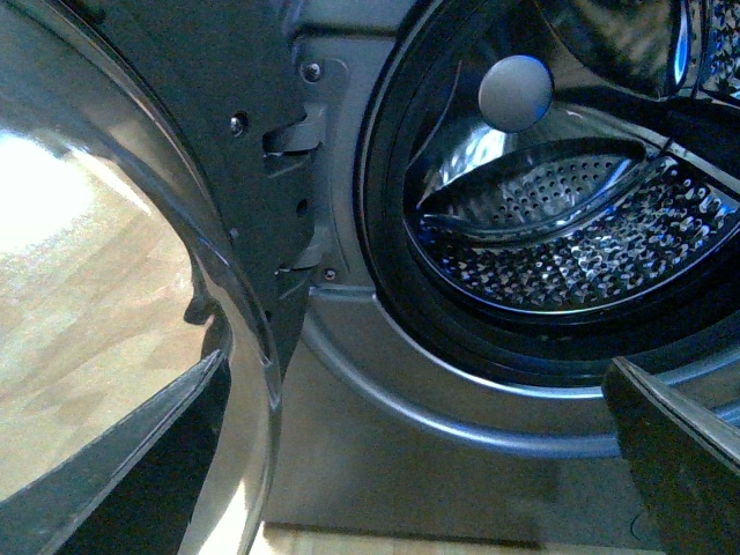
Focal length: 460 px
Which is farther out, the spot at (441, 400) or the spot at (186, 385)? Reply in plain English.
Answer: I think the spot at (441, 400).
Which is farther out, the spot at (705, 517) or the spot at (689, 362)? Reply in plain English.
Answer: I think the spot at (689, 362).
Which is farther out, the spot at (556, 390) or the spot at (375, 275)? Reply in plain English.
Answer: I think the spot at (556, 390).
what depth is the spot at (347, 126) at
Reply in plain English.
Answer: Its depth is about 30.8 centimeters.
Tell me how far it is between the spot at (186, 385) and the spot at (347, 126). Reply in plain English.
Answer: Approximately 25.7 centimeters.
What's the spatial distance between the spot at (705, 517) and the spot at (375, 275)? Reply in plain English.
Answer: The distance is about 31.3 centimeters.
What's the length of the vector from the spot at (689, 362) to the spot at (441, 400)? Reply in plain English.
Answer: I get 24.0 centimeters.
